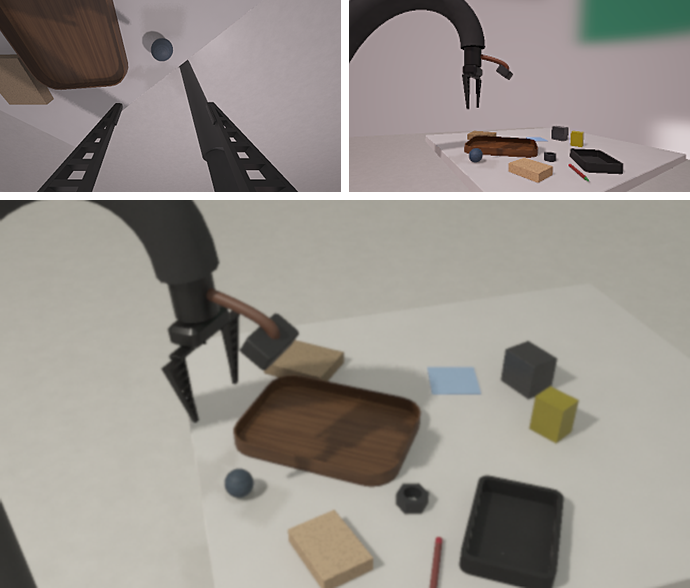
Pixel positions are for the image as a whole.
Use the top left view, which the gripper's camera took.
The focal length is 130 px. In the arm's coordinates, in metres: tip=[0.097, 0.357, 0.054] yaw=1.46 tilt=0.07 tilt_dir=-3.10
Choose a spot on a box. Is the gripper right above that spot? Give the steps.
Box: at (14, 80)
Where the gripper would land: (164, 60)
Offset right in the image: about -0.309 m
Offset up in the image: about -0.042 m
Image right, in the arm's axes = (cos(yaw), sin(yaw)) = (cos(1.46), sin(1.46)) = (0.111, 0.994)
Image up, in the arm's axes = (-sin(yaw), cos(yaw)) = (-0.994, 0.111)
Move = offset right * image right + offset up * image up = -0.309 * (0.111, 0.994) + (-0.042) * (-0.994, 0.111) = (0.007, -0.312) m
Target = tip + move = (0.097, 0.357) + (0.007, -0.312) = (0.104, 0.045) m
Length of the move = sqrt(0.007^2 + (-0.312)^2) = 0.312 m
Lined up (within 0.02 m)? 0.312 >= 0.02, so no
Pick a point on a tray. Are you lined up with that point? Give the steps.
Tray: at (57, 18)
Where the gripper would land: (164, 60)
Offset right in the image: about -0.184 m
Offset up in the image: about 0.067 m
Image right, in the arm's axes = (cos(yaw), sin(yaw)) = (cos(1.46), sin(1.46)) = (0.111, 0.994)
Image up, in the arm's axes = (-sin(yaw), cos(yaw)) = (-0.994, 0.111)
Move = offset right * image right + offset up * image up = -0.184 * (0.111, 0.994) + 0.067 * (-0.994, 0.111) = (-0.087, -0.175) m
Target = tip + move = (0.097, 0.357) + (-0.087, -0.175) = (0.010, 0.182) m
Length of the move = sqrt((-0.087)^2 + (-0.175)^2) = 0.195 m
Lined up (within 0.02 m)? 0.195 >= 0.02, so no
